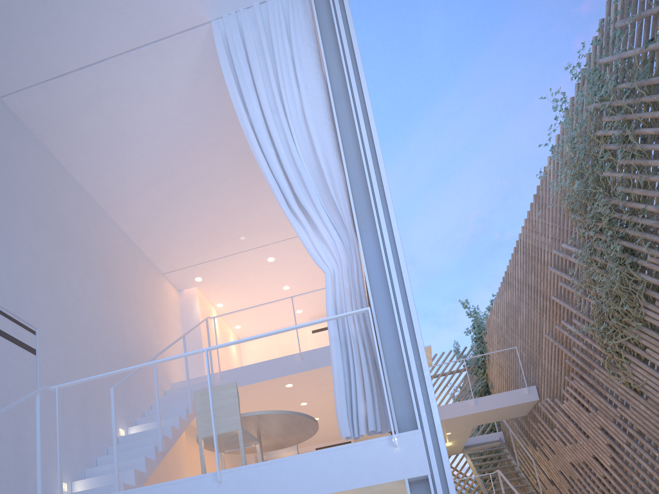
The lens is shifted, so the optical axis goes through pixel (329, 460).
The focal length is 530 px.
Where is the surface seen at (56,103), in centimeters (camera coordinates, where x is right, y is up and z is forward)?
(-152, 198, 294)

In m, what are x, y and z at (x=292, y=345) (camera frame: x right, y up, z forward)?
(-0.39, 1.21, 5.61)

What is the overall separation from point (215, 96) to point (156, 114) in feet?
1.21

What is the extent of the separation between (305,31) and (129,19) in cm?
88

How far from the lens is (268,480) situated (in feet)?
6.31

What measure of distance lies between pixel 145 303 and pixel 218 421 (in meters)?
2.35

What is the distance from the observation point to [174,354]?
14.4ft

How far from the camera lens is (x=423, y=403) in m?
1.86

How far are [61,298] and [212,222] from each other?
1.46 metres

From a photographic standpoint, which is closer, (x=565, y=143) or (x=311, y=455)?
(x=311, y=455)

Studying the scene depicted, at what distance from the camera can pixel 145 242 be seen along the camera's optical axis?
4.11 metres

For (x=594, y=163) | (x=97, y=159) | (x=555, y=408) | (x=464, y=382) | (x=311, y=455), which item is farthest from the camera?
(x=464, y=382)

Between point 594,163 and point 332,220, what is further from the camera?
point 594,163

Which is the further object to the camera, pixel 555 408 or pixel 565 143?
pixel 555 408

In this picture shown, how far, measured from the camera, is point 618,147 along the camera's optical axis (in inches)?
131

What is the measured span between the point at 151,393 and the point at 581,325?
3.40 m

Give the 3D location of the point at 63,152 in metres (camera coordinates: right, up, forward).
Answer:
(-1.63, 1.88, 3.23)

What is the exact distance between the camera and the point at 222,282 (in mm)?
4748

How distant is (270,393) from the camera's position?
4350 mm

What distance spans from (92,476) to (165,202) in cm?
209

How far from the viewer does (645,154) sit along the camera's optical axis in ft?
10.3

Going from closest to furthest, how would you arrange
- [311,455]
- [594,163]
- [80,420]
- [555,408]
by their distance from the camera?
[311,455], [80,420], [594,163], [555,408]

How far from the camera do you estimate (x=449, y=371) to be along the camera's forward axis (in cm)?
787
